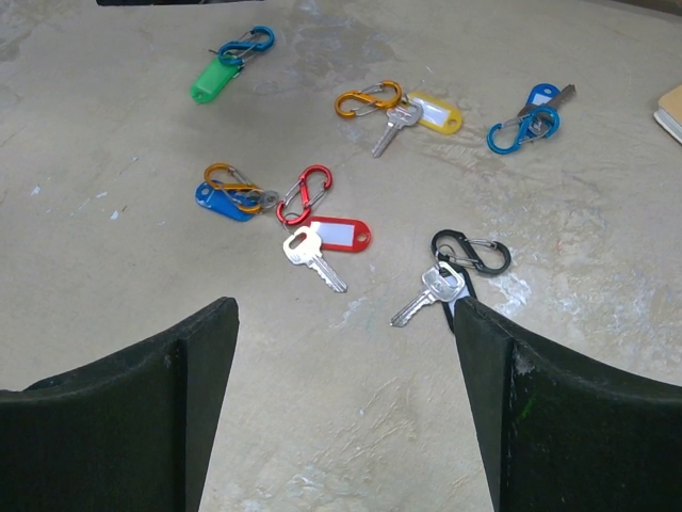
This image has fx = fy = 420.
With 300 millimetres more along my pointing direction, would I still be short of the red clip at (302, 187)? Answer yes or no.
no

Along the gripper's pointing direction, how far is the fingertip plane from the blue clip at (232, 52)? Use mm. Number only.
267

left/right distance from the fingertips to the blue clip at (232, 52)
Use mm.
left: 93

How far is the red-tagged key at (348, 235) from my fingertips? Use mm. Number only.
137

